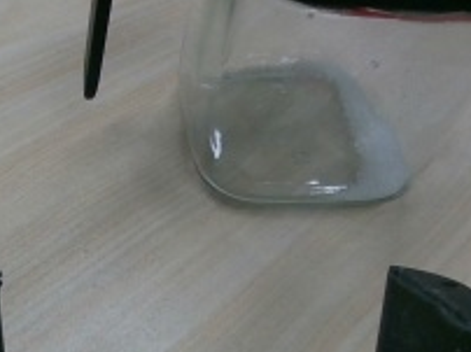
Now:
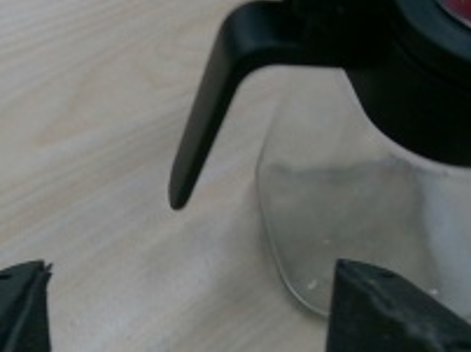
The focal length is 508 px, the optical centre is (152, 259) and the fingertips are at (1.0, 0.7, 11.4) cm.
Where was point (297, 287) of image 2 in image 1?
[214, 178]
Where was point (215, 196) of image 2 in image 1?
[140, 99]
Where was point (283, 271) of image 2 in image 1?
[200, 164]
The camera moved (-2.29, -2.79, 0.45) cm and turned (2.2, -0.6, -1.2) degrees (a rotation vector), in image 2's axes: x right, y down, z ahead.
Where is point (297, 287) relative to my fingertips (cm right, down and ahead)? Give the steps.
In image 1: (214, 178)
Lens distortion: small
Corrected for the turn = (214, 178) rotated by (-2.2, 0.6, 1.2) degrees = (221, 199)
Disparity in y = 199 - 287 = -88 px
Pixels from centre = 199 - 259 = -60 px
Depth = (focal length * move down - pixels from centre * move ahead) / disparity = (508 * (-2.79) - (-60) * 0.45) / (-88) = (-1417.32 - (-27)) / (-88) = -1390.32 / (-88) = 15.8 cm
Right of the camera = (x - centre x) * depth / focal length = (297 - 152) * 15.8 / 508 = 4.5 cm
Down from the camera = (y - centre y) * depth / focal length = (287 - 259) * 15.8 / 508 = 0.9 cm
From the fingertips = (right, down, depth) - fingertips = (4.5, 0.9, 15.8) - (1.0, 0.7, 11.4) = (3.5, 0.2, 4.4) cm
Between the fingers? no
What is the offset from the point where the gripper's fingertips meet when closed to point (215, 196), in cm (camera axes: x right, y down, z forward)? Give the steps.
In image 1: (140, 99)
Lens distortion: small
Corrected for the turn = (140, 99) rotated by (-2.2, 0.6, 1.2) degrees = (149, 120)
Disparity in y = 120 - 196 = -76 px
Pixels from centre = 120 - 259 = -139 px
Depth = (focal length * move down - pixels from centre * move ahead) / disparity = (508 * (-2.79) - (-139) * 0.45) / (-76) = (-1417.32 - (-62.55)) / (-76) = -1354.77 / (-76) = 17.8 cm
Right of the camera = (x - centre x) * depth / focal length = (215 - 152) * 17.8 / 508 = 2.2 cm
Down from the camera = (y - centre y) * depth / focal length = (196 - 259) * 17.8 / 508 = -2.2 cm
From the fingertips = (right, down, depth) - fingertips = (2.2, -2.2, 17.8) - (1.0, 0.7, 11.4) = (1.2, -2.9, 6.4) cm
Between the fingers? no
